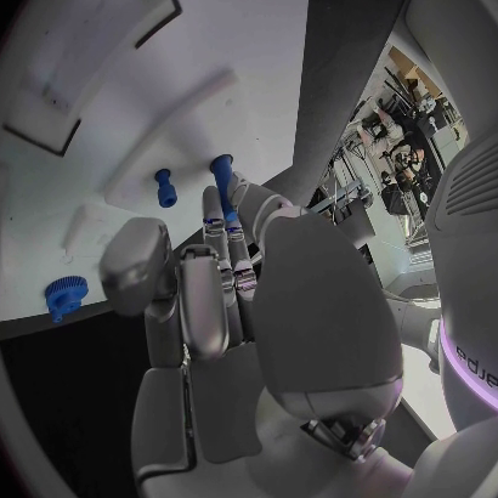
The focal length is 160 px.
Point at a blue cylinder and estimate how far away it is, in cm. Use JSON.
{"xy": [167, 196], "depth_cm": 9.7}
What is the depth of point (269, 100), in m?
0.111
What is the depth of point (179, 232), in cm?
20.8
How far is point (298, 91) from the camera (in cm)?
11.9
